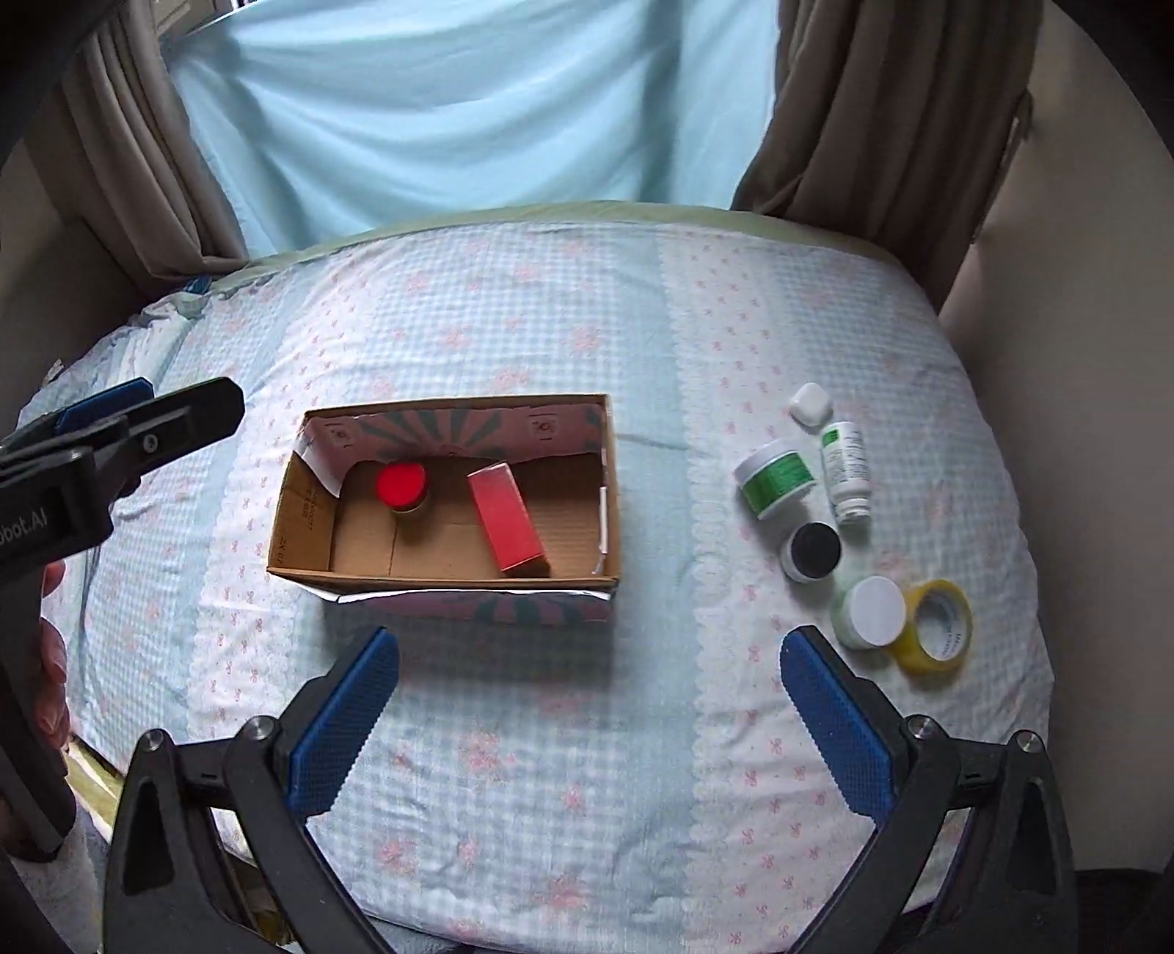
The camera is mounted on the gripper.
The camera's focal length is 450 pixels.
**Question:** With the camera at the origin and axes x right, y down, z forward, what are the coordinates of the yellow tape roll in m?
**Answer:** (0.389, 0.135, 0.370)

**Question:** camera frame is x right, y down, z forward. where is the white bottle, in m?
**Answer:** (0.267, -0.034, 0.410)

